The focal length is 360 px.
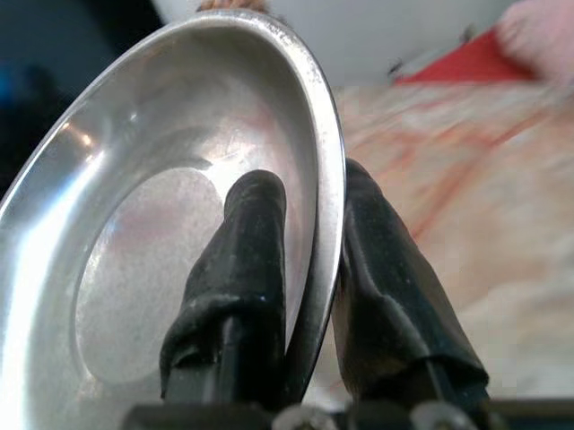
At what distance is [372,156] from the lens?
43.4 centimetres

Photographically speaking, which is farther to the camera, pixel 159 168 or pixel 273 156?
pixel 159 168

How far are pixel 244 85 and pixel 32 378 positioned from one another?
149 mm

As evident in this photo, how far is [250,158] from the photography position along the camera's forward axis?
0.134 m

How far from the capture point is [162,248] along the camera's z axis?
145mm

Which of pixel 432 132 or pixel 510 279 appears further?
pixel 432 132

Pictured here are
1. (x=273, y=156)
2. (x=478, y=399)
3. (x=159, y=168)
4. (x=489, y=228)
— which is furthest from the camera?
(x=489, y=228)

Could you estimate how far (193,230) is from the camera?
0.458ft

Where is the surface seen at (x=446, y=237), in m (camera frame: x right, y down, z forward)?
(0.115, 0.020, 0.260)

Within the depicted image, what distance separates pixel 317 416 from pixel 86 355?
5.07 inches

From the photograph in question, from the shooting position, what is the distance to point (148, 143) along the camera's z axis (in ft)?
0.582

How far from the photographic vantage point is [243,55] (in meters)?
0.127

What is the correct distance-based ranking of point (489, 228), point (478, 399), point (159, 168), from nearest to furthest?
point (478, 399)
point (159, 168)
point (489, 228)

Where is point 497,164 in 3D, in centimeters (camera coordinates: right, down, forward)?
(17.8, -3.9, 30.5)

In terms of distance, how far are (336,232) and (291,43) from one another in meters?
0.061

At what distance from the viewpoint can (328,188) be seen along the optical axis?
2.84 inches

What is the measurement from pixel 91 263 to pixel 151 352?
6.8 centimetres

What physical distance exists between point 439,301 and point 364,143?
0.434 meters

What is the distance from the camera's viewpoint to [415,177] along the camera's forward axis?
0.350m

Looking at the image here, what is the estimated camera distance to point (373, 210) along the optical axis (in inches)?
2.77

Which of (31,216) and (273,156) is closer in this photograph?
(273,156)

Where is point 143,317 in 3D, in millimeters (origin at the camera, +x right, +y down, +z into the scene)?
(-55, 41, 137)

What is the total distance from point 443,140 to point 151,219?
1.105 feet
